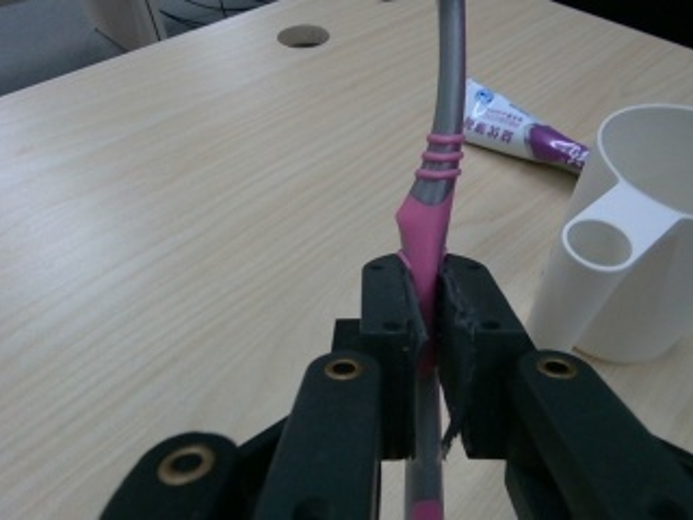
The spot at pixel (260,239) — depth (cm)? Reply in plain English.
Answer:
The estimated depth of the spot at pixel (260,239) from the camera is 28.0 centimeters.
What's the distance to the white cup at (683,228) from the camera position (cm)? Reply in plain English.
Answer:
The white cup at (683,228) sits 14.7 centimeters from the camera.
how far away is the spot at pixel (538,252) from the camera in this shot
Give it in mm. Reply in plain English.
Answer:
The distance from the camera to the spot at pixel (538,252) is 266 millimeters.
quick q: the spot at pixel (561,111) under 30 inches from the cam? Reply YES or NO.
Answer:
YES
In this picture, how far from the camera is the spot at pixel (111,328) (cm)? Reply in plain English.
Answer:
The spot at pixel (111,328) has a depth from the camera of 24.3 centimeters.
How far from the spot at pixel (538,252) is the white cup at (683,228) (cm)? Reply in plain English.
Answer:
Measured point to point, the white cup at (683,228) and the spot at pixel (538,252) are 11.9 centimeters apart.
